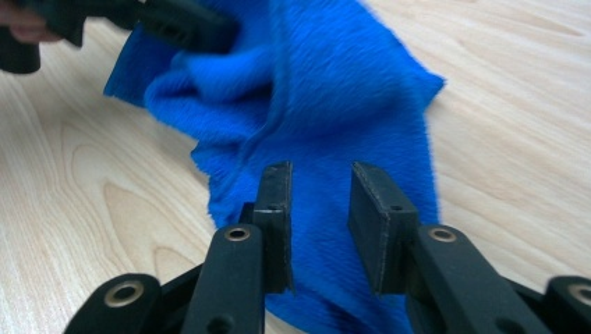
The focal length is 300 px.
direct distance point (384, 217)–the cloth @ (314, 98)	7.9 cm.
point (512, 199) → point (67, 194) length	23.7 cm.
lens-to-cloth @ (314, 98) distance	13.8 cm.
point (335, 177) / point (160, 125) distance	12.0 cm.
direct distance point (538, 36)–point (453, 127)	10.4 cm.
